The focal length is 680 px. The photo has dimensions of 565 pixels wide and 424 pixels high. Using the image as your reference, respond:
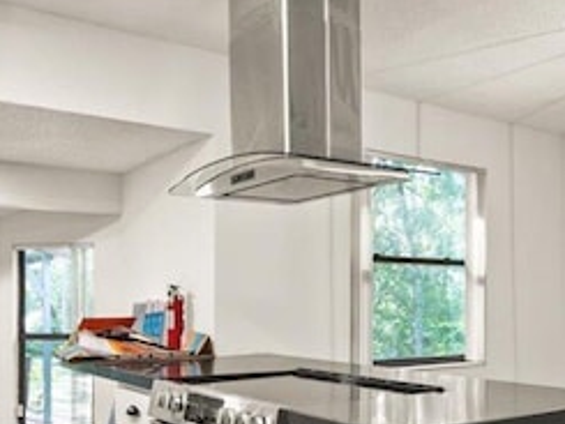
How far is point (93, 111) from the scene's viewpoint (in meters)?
3.35

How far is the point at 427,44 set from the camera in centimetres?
367

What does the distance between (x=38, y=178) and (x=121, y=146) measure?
90 centimetres

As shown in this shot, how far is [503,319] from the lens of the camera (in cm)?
496

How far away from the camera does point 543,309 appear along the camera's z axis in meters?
5.24

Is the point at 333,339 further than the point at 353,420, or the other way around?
the point at 333,339

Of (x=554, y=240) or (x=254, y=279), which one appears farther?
(x=554, y=240)

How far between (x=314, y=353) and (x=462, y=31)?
6.25 ft

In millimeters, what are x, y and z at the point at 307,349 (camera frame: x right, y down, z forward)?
(147, 816, 3895)

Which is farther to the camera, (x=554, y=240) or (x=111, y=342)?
(x=554, y=240)

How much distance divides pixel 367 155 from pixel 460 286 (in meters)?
1.32

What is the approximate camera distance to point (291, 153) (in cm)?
232

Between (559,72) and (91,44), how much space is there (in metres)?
2.64

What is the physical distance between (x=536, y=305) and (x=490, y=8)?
2733 millimetres

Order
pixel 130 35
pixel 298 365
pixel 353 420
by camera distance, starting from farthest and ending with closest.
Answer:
1. pixel 130 35
2. pixel 298 365
3. pixel 353 420

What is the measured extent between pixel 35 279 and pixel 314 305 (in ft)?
7.64

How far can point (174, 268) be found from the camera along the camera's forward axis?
3933mm

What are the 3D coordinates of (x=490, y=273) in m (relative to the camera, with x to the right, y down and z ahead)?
(1.51, 0.46, 4.93)

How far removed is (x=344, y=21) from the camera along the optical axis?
2.51 m

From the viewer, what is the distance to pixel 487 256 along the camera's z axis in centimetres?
493

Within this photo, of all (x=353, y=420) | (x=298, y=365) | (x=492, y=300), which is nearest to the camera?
(x=353, y=420)

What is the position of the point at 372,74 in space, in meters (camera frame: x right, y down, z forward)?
(0.52, -0.78, 4.10)

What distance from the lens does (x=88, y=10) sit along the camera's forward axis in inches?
128
